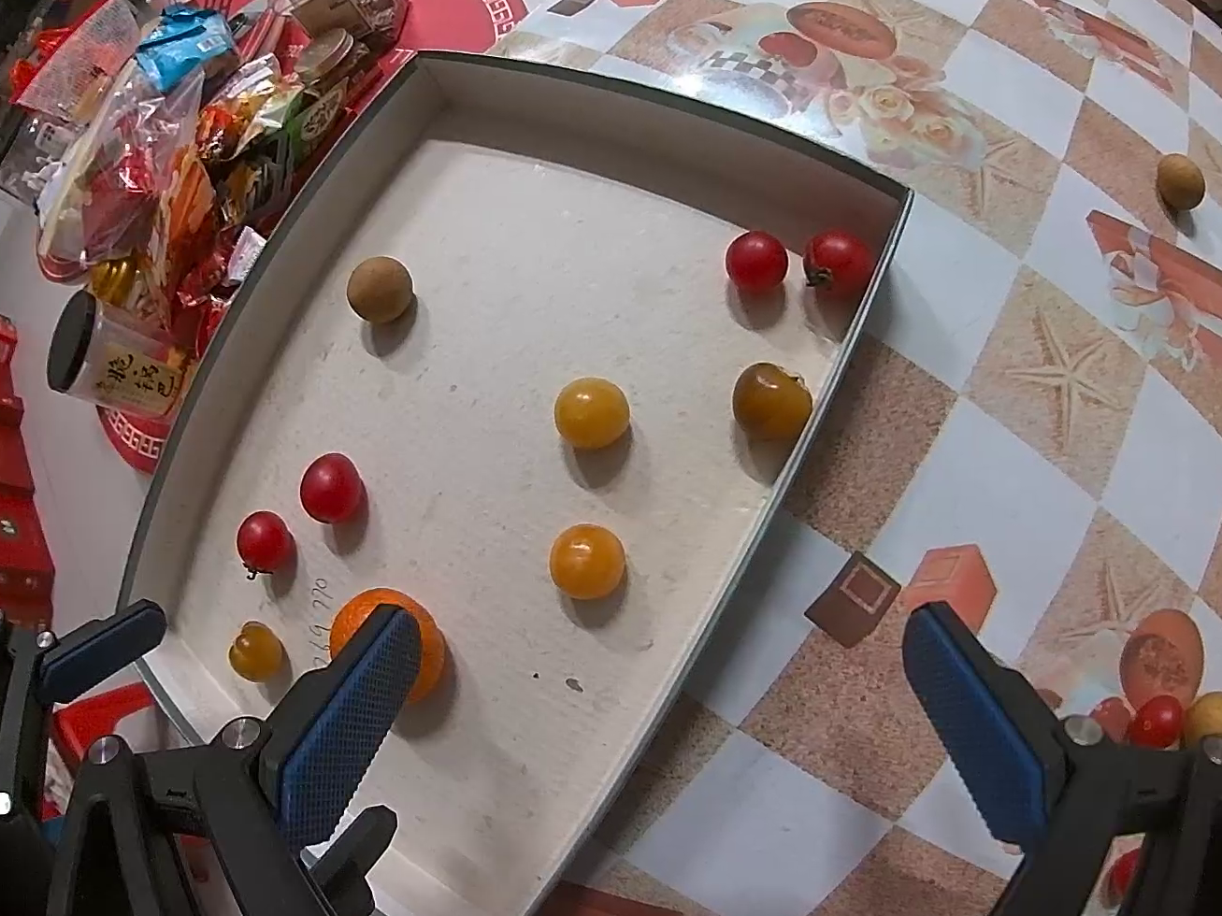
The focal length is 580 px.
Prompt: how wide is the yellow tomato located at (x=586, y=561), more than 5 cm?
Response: no

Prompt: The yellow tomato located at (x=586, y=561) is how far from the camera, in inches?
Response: approx. 6.2 in

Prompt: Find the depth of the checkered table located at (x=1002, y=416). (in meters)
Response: approx. 0.167 m

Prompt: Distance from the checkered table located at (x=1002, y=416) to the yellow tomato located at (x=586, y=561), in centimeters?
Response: approx. 14.1 cm

